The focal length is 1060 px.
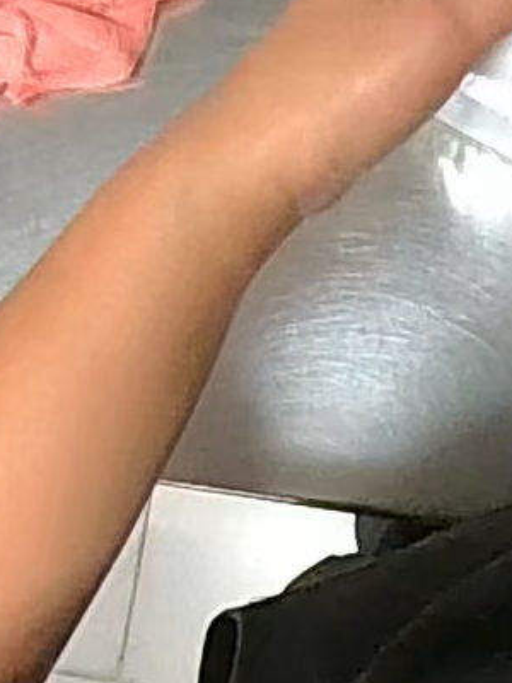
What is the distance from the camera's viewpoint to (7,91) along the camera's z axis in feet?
1.50

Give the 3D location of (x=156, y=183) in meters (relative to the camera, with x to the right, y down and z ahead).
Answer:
(-0.025, -0.041, 0.275)

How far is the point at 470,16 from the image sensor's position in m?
0.24

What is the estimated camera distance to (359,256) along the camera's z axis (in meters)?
0.43

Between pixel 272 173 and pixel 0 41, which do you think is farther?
pixel 0 41

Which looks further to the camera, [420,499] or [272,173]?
[420,499]

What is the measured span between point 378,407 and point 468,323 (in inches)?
1.97

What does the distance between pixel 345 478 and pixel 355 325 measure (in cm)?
6.2

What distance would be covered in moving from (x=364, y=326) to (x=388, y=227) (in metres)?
0.04

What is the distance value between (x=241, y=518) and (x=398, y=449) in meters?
0.42

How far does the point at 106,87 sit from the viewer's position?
1.481 ft

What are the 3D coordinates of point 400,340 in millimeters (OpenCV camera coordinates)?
(59, -1, 431)

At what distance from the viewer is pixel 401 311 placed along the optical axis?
43.1 cm

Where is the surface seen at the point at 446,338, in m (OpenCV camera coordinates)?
(0.078, -0.001, 0.428)

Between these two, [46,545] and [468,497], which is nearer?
[46,545]

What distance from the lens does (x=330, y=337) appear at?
0.43 meters

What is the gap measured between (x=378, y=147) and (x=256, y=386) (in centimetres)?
18.3

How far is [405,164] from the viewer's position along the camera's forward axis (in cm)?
42.5

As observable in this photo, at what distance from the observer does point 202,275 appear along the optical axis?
283mm

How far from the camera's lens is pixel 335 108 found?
0.839 ft

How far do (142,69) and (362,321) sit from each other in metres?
0.14
